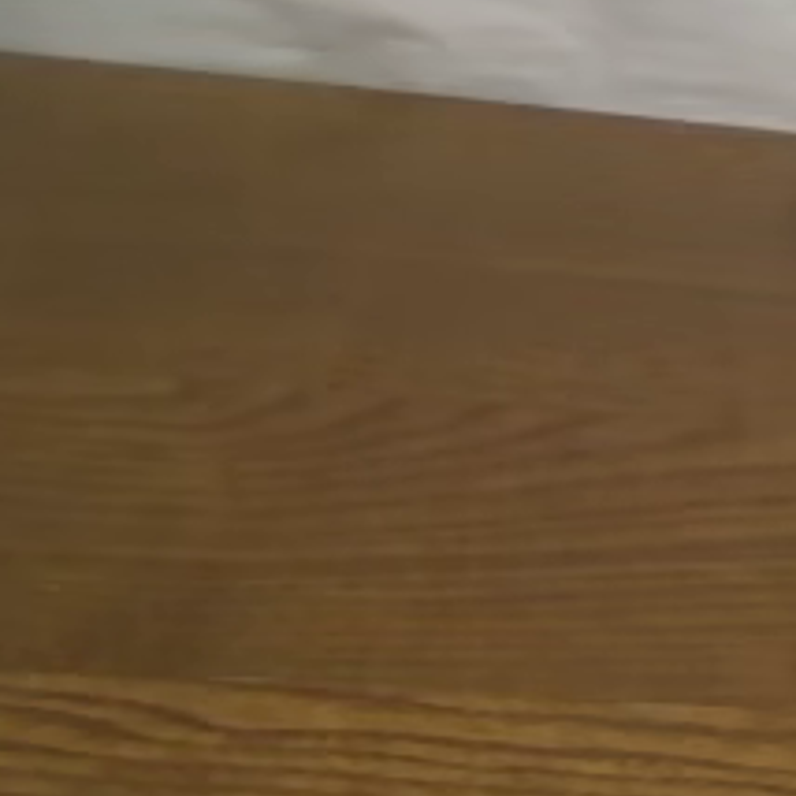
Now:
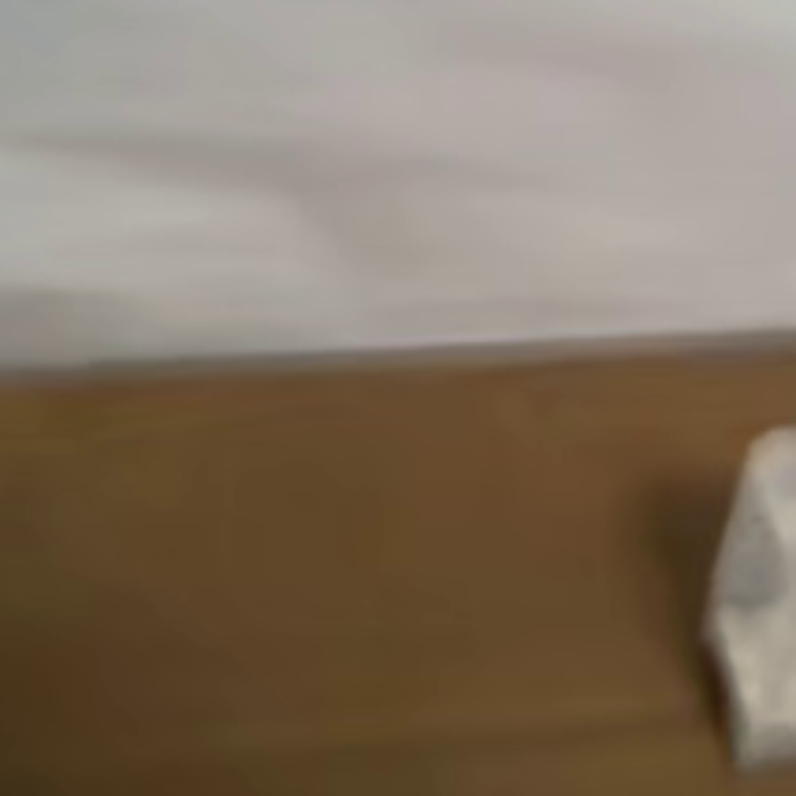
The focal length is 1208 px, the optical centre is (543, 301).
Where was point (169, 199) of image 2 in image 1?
out of view
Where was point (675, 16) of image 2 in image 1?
out of view
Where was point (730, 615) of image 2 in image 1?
out of view
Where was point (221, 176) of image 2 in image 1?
out of view
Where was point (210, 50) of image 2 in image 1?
out of view
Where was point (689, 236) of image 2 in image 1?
out of view
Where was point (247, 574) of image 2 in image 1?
[510, 194]
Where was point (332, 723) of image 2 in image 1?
[578, 264]
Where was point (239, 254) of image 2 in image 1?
[516, 3]
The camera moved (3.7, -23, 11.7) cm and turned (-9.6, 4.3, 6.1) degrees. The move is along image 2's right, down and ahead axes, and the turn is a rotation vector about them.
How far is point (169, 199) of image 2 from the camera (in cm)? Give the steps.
In image 1: out of view, so can't triangulate
Depth ≈ 44.1 cm
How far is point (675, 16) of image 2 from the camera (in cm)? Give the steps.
In image 1: out of view, so can't triangulate
Depth ≈ 42.0 cm
